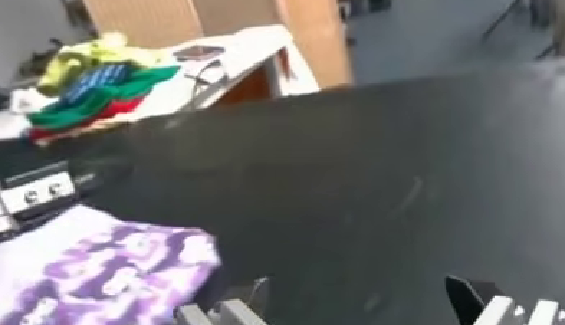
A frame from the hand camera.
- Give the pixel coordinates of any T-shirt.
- (32, 307)
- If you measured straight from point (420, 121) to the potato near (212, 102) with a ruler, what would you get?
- I'd need a view that shows the potato, and this one doesn't.
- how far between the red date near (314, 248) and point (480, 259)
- I can't answer that: there isn't a red date in the photo.
